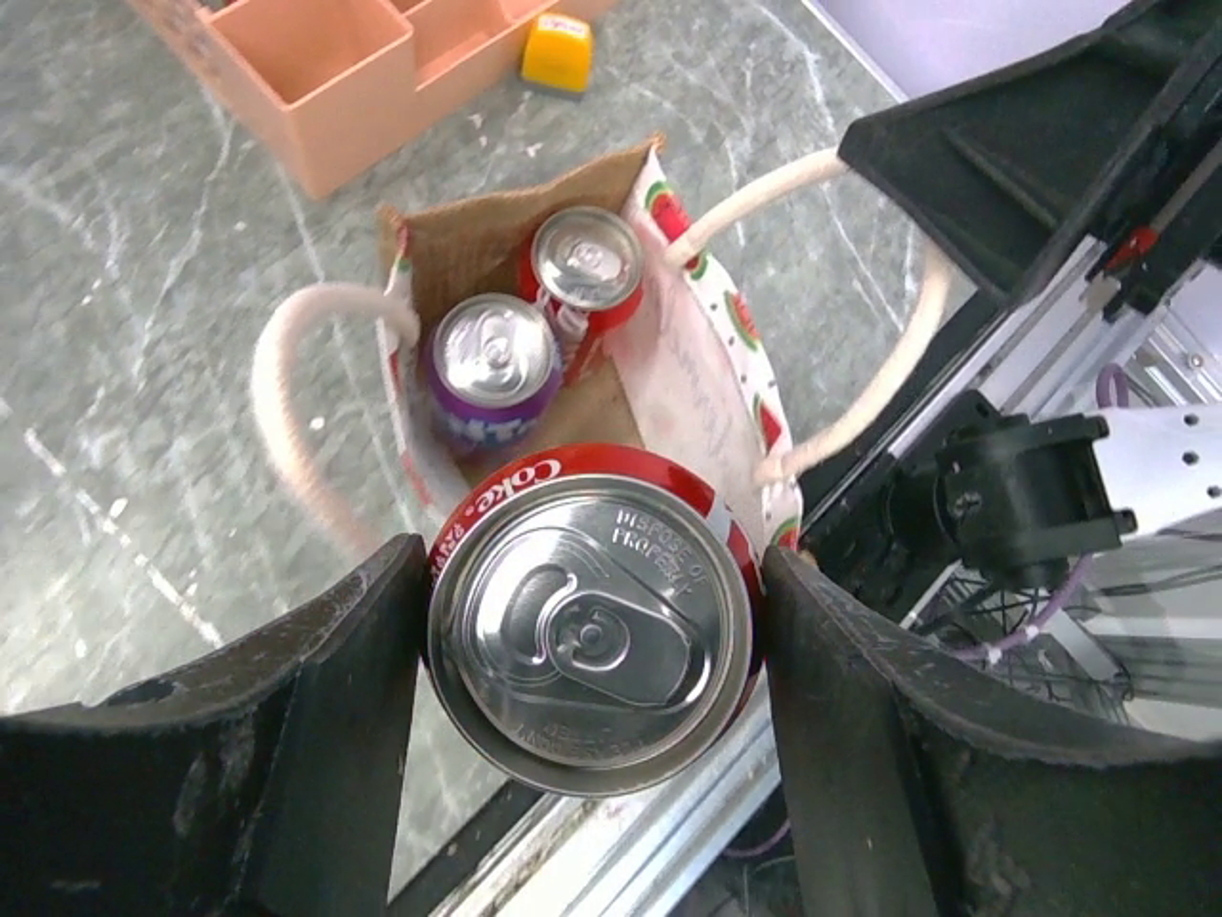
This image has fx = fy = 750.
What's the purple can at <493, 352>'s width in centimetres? 6.1 cm
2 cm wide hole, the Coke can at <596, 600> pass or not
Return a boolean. false
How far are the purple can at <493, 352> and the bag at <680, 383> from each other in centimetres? 11.0 cm
